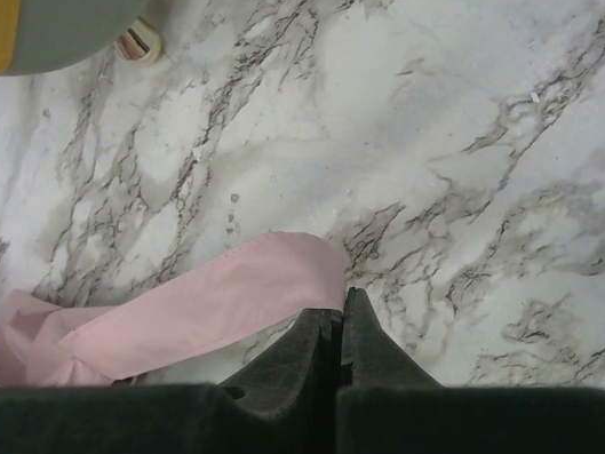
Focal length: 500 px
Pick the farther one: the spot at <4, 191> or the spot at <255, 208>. the spot at <4, 191>
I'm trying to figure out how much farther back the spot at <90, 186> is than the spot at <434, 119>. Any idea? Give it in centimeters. approx. 11.6 centimetres
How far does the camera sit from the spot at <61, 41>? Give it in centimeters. approx. 24.5 centimetres
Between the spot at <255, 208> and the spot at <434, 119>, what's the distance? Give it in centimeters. approx. 11.2 centimetres
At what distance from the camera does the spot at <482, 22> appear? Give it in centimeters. approx. 22.2 centimetres
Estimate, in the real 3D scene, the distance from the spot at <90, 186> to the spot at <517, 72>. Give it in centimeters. approx. 27.7 centimetres
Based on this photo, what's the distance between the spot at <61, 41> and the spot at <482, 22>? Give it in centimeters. approx. 19.5 centimetres
